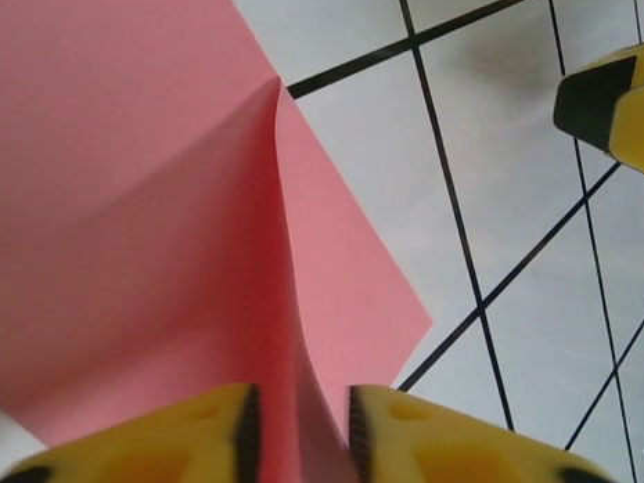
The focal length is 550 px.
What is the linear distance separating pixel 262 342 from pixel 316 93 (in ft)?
0.222

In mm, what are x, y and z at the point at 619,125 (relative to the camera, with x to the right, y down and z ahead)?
(67, -26, 123)

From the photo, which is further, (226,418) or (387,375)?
(387,375)

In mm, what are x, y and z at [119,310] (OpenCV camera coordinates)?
(-42, 14, 114)

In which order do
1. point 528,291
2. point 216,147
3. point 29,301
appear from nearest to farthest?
1. point 29,301
2. point 216,147
3. point 528,291

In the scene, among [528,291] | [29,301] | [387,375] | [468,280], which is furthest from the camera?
[528,291]

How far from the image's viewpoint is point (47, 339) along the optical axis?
4.12 inches

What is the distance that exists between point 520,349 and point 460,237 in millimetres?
65

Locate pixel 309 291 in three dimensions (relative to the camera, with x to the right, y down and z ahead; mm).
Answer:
(-4, 13, 150)

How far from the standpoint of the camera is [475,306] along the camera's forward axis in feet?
0.677

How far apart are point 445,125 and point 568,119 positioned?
0.039 m

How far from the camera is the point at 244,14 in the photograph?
0.425ft

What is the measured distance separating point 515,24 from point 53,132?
0.184 metres

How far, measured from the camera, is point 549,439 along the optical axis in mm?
254

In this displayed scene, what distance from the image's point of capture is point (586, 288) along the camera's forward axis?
27.3 cm

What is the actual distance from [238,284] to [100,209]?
0.039 m

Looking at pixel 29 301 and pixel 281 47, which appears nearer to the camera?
pixel 29 301

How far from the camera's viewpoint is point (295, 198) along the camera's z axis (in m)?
0.145

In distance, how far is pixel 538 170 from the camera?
9.19 inches

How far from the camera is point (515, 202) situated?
0.729 feet

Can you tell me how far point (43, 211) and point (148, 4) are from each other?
0.161 ft

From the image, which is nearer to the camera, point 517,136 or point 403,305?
point 403,305

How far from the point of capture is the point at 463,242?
19.8 centimetres
